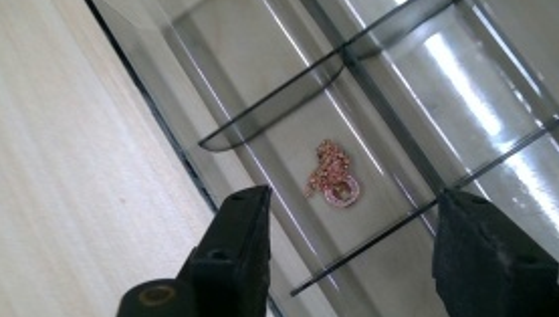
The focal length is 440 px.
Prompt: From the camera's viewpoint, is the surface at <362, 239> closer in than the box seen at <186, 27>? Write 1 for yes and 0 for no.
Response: 1

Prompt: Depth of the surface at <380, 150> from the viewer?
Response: Roughly 16.3 centimeters.

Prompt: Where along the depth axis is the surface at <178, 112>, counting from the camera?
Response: I'd estimate 18.4 centimeters.

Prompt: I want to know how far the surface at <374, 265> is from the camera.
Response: I'd say 15.8 centimeters.

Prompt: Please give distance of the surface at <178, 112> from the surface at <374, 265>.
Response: About 9.9 centimeters apart.

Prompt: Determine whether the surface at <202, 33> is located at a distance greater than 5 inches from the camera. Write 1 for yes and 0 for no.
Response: 1

